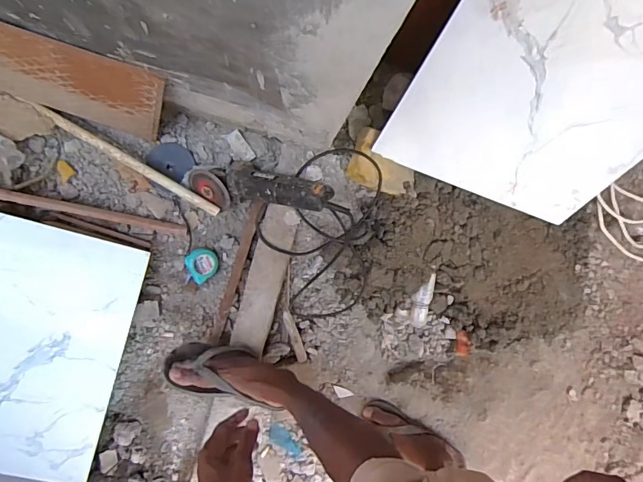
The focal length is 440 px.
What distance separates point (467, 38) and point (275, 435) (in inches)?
34.85

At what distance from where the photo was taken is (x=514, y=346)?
1028 millimetres

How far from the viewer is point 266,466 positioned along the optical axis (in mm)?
1002

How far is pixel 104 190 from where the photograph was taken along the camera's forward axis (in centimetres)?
96.0

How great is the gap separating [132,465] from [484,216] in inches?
37.65

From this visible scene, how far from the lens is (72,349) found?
34.66 inches

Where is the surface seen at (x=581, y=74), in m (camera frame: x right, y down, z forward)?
(0.435, -0.278, 0.744)

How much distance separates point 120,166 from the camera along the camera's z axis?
0.930m

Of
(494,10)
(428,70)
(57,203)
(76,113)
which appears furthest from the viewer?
(57,203)

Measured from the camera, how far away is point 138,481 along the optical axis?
0.982 meters

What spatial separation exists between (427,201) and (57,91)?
2.417 feet

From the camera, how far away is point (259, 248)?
0.913m

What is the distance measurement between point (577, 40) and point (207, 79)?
58.1 centimetres

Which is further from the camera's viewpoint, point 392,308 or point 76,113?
point 392,308

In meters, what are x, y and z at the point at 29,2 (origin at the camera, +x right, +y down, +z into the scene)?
(-0.343, -0.280, 0.523)

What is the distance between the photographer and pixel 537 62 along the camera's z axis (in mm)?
738

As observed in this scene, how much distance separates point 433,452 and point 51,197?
0.955 m

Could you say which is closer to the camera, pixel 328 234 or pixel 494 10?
pixel 494 10

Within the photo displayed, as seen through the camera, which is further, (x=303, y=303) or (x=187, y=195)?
(x=303, y=303)

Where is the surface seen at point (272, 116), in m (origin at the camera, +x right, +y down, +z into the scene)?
(-0.080, -0.204, 0.728)

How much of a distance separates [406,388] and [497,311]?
0.907 ft

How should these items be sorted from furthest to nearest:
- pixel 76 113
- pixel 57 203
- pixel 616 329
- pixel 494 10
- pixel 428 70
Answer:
pixel 616 329 > pixel 57 203 > pixel 76 113 > pixel 428 70 > pixel 494 10

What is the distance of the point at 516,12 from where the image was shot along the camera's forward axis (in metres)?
0.684
